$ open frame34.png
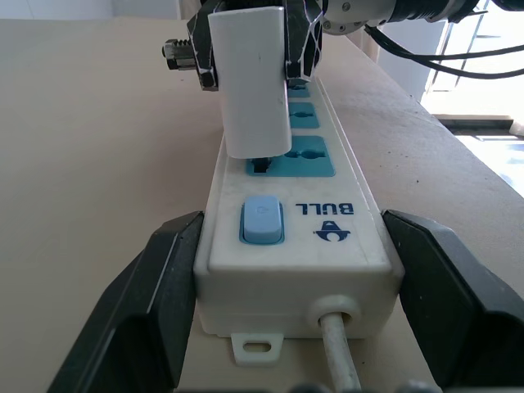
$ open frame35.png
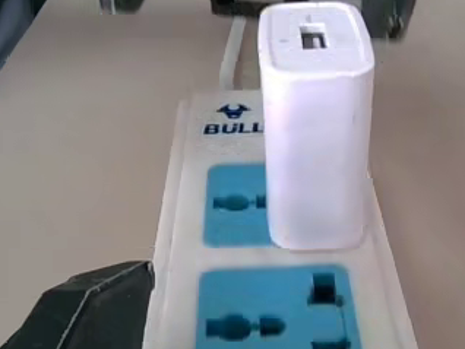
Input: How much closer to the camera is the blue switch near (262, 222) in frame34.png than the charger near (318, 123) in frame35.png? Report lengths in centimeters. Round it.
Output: 3 cm.
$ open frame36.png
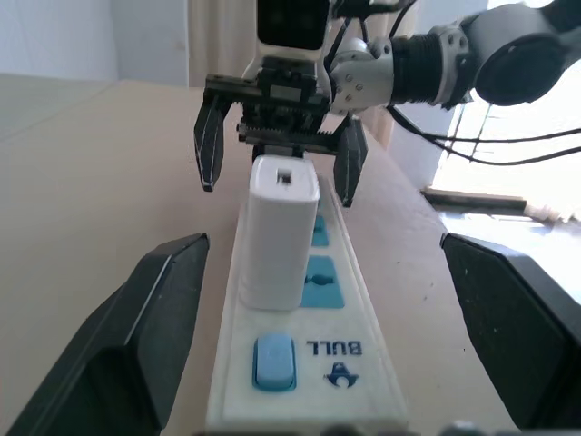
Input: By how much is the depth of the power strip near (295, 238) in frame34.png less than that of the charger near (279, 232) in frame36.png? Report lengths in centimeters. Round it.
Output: 2 cm.
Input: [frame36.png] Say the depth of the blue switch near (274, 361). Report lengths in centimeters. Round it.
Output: Approximately 11 cm.
